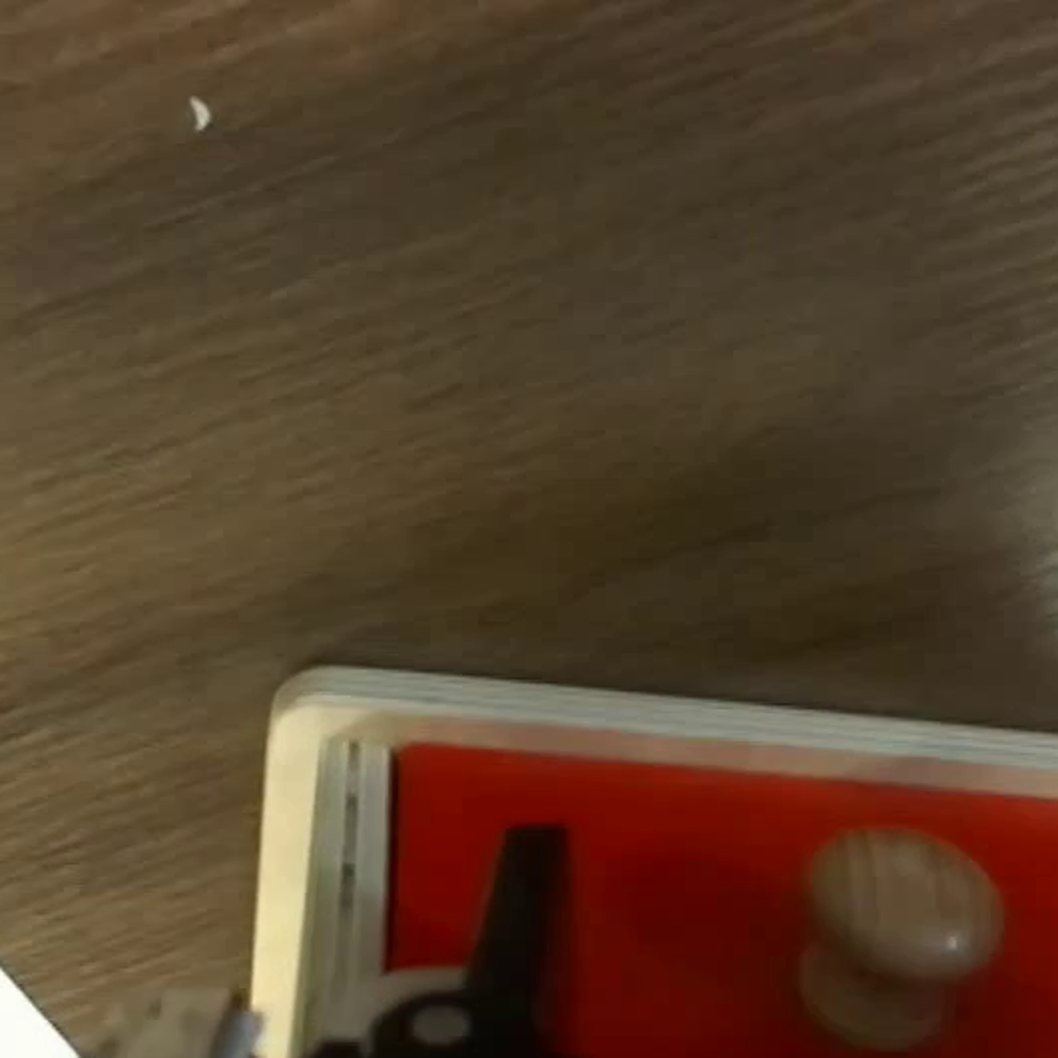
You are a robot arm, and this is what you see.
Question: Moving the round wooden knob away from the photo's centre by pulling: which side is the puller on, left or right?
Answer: right

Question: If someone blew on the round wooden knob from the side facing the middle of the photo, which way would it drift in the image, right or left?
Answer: right

